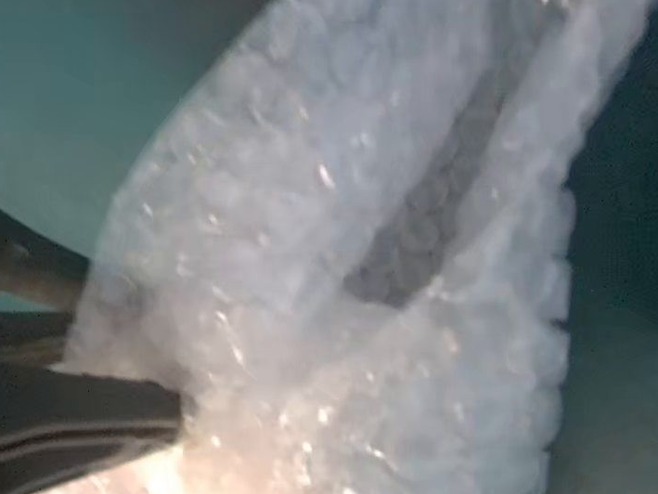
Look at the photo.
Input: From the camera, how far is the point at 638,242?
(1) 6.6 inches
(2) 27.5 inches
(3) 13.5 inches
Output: 1
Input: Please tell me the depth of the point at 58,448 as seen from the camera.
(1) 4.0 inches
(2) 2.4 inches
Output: 1
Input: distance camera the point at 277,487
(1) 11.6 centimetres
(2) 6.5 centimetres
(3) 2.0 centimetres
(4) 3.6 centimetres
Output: 1
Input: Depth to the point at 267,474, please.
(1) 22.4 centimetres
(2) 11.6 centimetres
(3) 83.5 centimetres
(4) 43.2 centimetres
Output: 2
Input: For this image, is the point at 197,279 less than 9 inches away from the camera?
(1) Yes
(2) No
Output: 1
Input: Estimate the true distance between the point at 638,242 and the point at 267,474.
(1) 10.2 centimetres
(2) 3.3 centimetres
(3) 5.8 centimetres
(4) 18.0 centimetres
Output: 1
